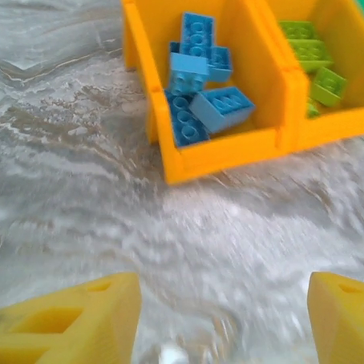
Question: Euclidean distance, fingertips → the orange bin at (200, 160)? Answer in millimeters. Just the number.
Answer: 172

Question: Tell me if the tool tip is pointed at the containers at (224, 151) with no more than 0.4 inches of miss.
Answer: no

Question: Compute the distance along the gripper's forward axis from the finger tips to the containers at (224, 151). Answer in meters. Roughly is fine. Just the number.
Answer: 0.18

